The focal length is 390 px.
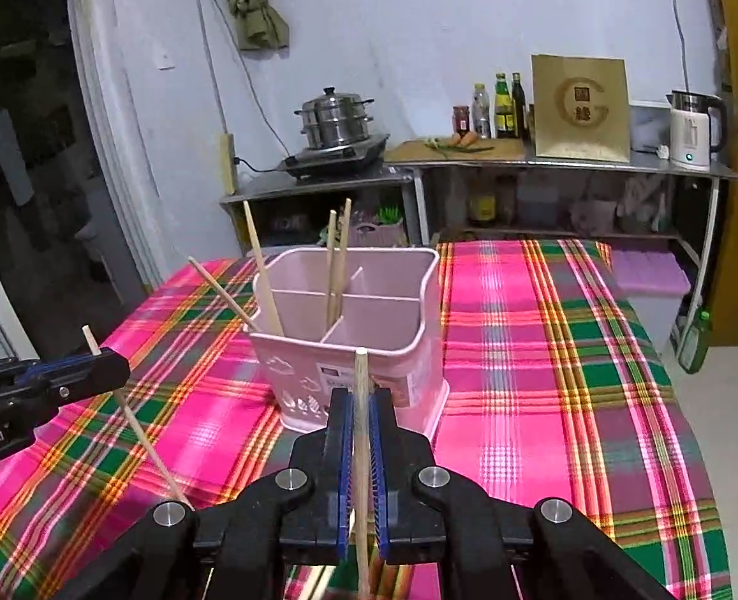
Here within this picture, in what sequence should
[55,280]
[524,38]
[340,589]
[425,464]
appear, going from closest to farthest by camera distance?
[425,464]
[340,589]
[524,38]
[55,280]

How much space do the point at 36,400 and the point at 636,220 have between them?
5.213 feet

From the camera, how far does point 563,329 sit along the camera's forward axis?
0.399 metres

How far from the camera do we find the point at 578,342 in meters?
0.375

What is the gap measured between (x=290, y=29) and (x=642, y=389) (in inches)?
69.60

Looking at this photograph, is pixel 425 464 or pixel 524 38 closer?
pixel 425 464

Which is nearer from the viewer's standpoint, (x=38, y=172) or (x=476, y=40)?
(x=476, y=40)

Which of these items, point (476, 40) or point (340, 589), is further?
point (476, 40)

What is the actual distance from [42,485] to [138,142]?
3.599ft

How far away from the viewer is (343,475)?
82mm

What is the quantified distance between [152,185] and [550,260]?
1.170 m

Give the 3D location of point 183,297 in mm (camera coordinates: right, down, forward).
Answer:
(-324, -4, 634)

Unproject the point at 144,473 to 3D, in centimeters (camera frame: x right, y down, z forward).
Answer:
(-21.9, 17.0, 31.3)

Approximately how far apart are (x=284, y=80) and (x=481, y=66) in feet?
2.794

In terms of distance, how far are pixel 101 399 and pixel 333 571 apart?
0.390m

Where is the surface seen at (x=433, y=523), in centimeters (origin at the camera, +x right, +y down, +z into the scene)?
(1.3, 4.4, 6.7)

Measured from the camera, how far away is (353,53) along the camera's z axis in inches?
54.81

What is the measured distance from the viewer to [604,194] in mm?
1242

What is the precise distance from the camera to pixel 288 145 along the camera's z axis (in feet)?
5.537

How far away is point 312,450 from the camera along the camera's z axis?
0.094 m

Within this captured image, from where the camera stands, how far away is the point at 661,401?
0.909 ft

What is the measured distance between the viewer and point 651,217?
45.52 inches

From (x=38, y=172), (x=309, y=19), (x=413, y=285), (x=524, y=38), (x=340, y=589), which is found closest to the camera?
(x=340, y=589)
